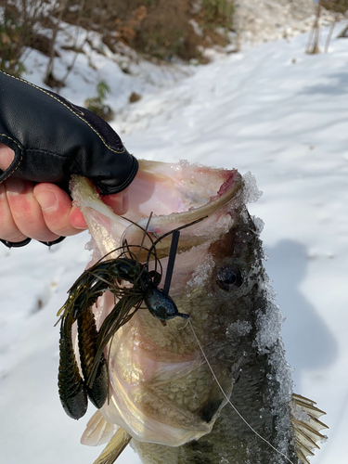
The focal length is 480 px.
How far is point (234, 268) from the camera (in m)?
0.266
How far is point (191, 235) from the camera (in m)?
0.253
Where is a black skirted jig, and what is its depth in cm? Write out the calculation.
Pixel: (113, 321)
Endpoints: (61, 403), (199, 219)
Size in the image = sqrt((199 - 61)**2 + (403 - 219)**2) = 230 px
Real size ~ 12.0 cm
Distance from the camera = focal length * real size / size in the image = 480 * 12.0 / 230 = 25.0 cm
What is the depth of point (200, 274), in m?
0.261
